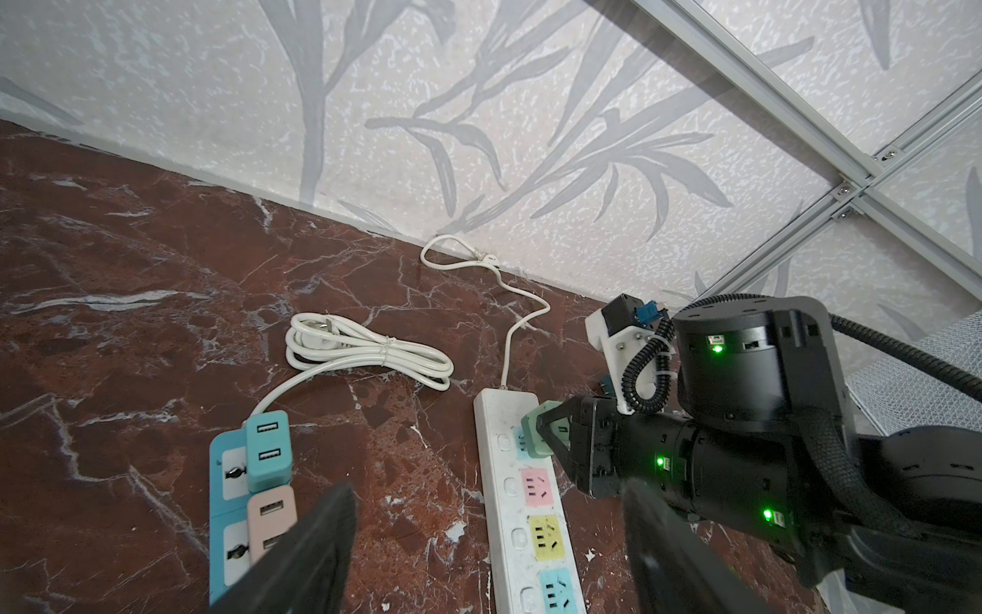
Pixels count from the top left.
Q: If an outpainting tool extended the scene outward past the power strip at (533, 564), away from the two-tone teal plug, which border would grow, right or left?
A: Right.
Q: In the camera image, which side of the two-tone teal plug, right or left, is the one nearer the gripper?
A: Right.
